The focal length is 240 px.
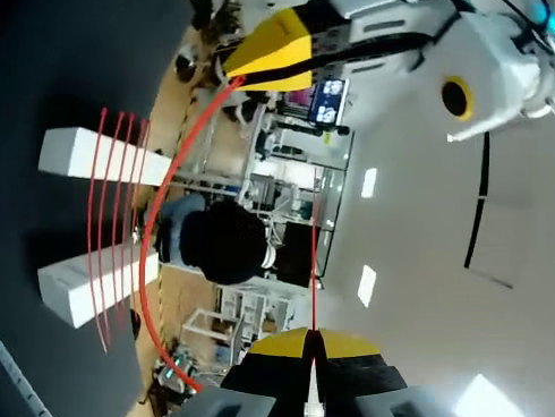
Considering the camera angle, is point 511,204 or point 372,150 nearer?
point 511,204

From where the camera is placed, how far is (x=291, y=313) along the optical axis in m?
4.660

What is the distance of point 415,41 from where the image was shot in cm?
10.4

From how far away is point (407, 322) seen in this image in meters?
2.123

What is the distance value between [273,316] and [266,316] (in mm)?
143

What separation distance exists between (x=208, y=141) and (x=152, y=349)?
227.7cm

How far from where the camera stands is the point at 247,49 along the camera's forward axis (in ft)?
0.345

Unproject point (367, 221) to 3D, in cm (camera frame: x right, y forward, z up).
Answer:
(172.0, 435.1, -23.9)

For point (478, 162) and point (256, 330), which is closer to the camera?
point (478, 162)

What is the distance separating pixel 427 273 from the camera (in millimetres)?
2020

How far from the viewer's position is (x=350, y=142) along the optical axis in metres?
6.019

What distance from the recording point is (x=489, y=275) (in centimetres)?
115.0

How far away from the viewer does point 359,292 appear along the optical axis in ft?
12.568

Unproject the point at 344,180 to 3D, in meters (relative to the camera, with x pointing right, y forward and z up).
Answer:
(1.786, 6.199, 0.760)

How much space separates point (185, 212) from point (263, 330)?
3.833 m

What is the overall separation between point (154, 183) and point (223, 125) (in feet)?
9.866

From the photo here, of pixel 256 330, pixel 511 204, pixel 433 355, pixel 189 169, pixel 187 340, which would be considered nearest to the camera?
pixel 511 204

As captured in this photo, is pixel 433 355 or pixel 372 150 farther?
pixel 372 150

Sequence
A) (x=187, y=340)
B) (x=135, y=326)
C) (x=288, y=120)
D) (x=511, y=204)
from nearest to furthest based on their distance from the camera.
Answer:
1. (x=135, y=326)
2. (x=511, y=204)
3. (x=187, y=340)
4. (x=288, y=120)

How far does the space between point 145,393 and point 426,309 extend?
304.5cm

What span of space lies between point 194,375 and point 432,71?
3.088 m

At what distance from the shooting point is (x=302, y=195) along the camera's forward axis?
613.1cm

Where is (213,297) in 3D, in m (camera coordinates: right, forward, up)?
(-1.254, 4.193, -1.639)
